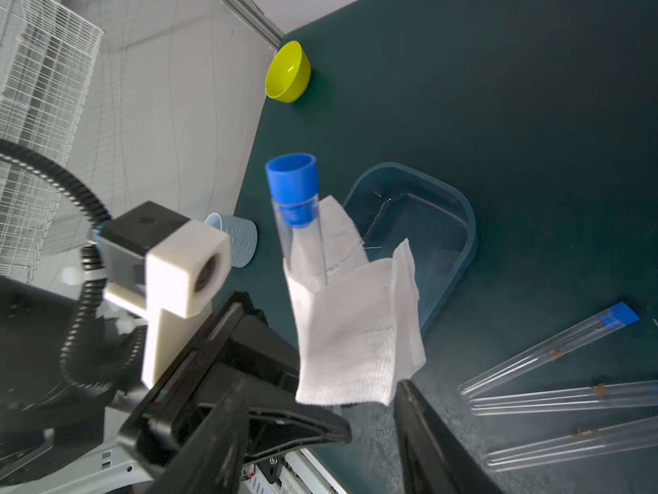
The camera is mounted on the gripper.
(1) how far till the fingertips are even with the blue tray at x=456, y=239
Answer in inches. No need to be exact. Just the number.
Solution: 9
(2) So is the blue tray at x=456, y=239 left of the fingers, or right of them?
Solution: right
